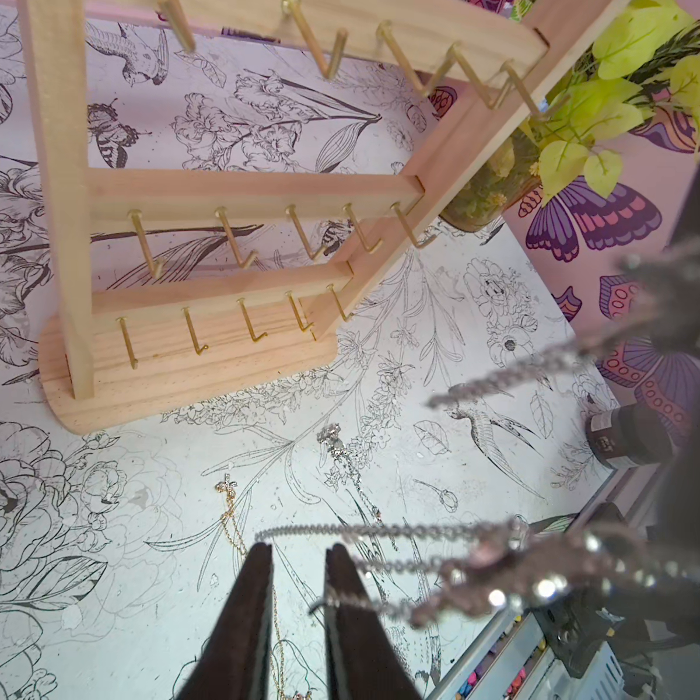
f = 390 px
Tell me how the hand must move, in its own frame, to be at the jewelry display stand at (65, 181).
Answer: left 8.1 centimetres, up 7.4 centimetres, forward 8.0 centimetres
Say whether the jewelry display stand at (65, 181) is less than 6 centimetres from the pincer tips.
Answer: no
